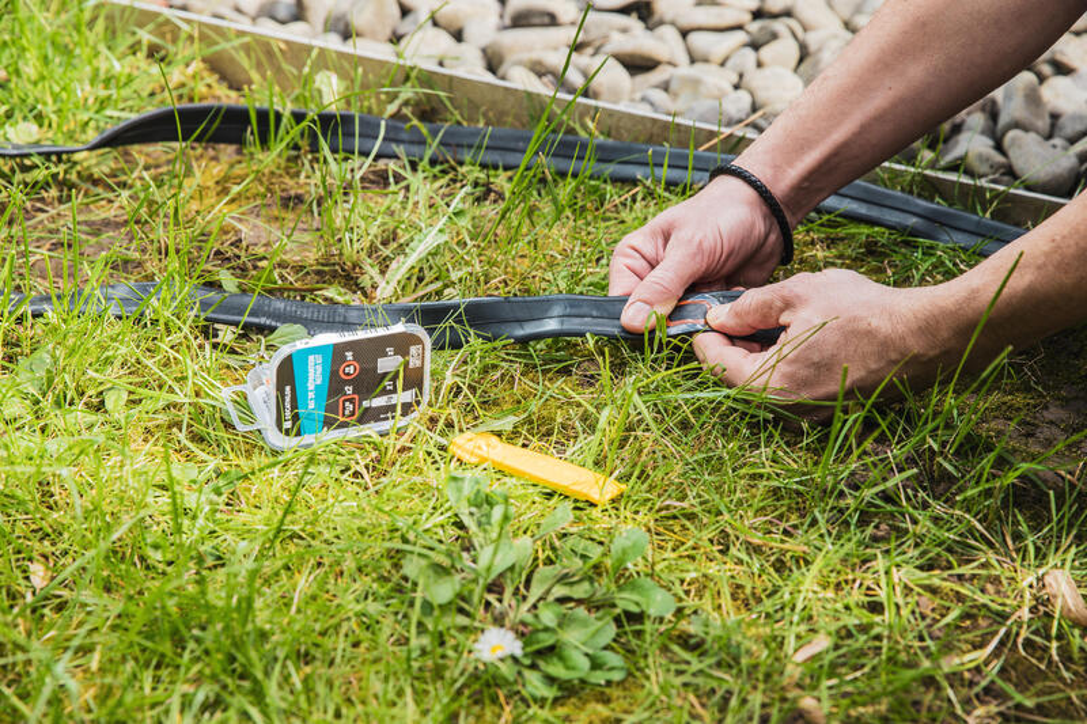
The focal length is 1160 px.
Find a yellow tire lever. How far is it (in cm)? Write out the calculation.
Pixel: (536, 467)
Endpoints: (453, 440), (621, 492)
Size in the image = sqrt((621 - 453)^2 + (492 - 440)^2) = 176 px
True size: about 9.1 cm
Depth = focal length * true size / size in the image = 1160 * 9.1 / 176 = 60.0 cm
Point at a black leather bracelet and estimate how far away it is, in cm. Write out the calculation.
Pixel: (765, 198)
Endpoints: (728, 163), (791, 260)
Size in the image = sqrt((791 - 728)^2 + (260 - 163)^2) = 116 px
True size: about 7.1 cm
Depth = focal length * true size / size in the image = 1160 * 7.1 / 116 = 71.0 cm
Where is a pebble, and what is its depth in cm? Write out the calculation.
Pixel: (525, 41)
Endpoints: (484, 50), (576, 30)
Size in the image = sqrt((576 - 484)^2 + (50 - 30)^2) = 94 px
True size: about 8.0 cm
Depth = focal length * true size / size in the image = 1160 * 8.0 / 94 = 98.7 cm
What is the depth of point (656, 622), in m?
0.540
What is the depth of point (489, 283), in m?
0.738
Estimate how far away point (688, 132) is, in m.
0.878
